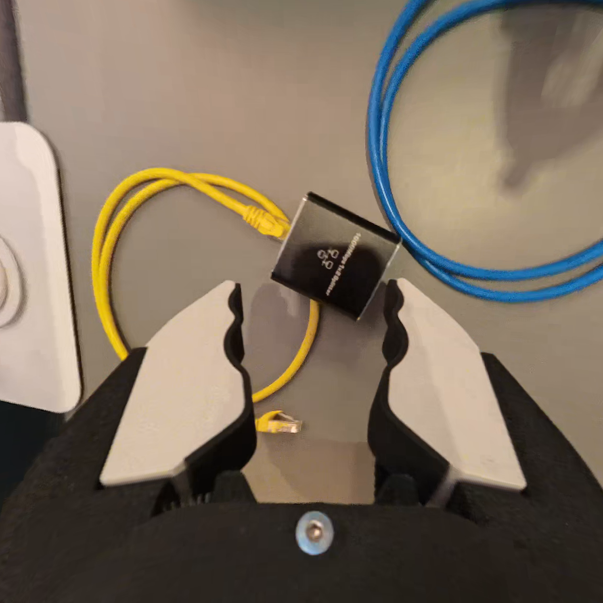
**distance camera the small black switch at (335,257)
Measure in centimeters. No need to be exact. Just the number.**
18

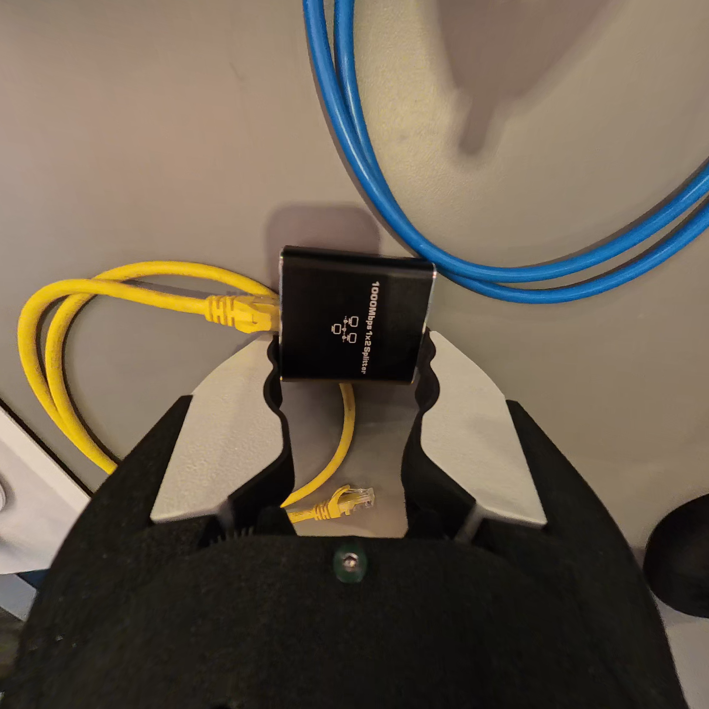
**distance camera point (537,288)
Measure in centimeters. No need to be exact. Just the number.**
13

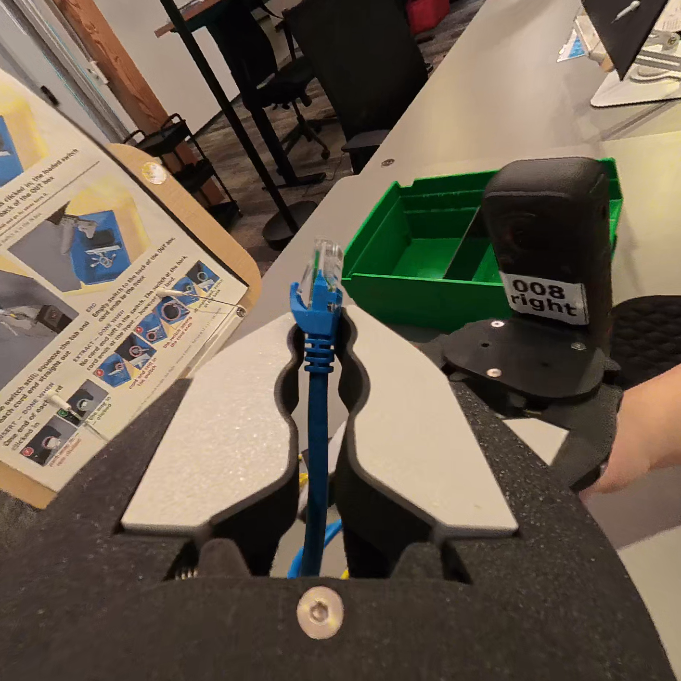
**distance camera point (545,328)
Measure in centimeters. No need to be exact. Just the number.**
21

